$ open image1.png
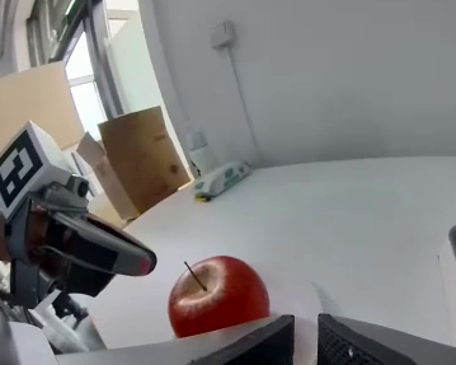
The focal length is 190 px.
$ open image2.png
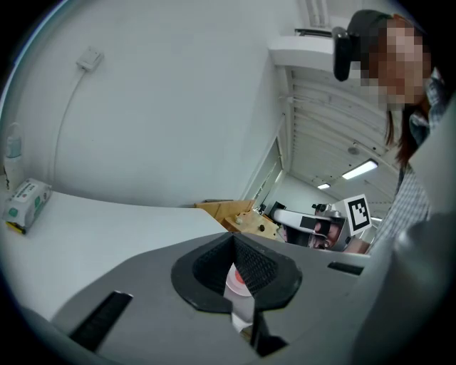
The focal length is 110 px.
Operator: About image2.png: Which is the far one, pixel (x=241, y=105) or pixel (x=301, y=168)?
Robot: pixel (x=301, y=168)
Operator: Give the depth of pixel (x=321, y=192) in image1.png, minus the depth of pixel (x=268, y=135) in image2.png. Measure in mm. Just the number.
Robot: -1163
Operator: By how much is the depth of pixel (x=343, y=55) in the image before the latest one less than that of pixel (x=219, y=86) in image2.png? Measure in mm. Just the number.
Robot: 101
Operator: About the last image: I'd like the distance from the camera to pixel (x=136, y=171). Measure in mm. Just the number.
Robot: 452
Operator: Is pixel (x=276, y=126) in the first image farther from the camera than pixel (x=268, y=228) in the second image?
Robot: no
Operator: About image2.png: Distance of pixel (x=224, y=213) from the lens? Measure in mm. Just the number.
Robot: 1348
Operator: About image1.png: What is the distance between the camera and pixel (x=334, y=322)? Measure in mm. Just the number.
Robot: 68
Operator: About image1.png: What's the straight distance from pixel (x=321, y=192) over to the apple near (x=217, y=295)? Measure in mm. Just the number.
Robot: 294
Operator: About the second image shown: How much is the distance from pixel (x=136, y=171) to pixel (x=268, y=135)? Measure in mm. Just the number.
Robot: 1626
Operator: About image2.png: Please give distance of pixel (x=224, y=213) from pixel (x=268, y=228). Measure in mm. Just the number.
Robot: 1101
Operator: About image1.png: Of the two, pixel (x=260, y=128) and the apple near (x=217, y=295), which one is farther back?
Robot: pixel (x=260, y=128)
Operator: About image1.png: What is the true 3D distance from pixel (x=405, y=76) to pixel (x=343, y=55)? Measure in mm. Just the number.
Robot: 189
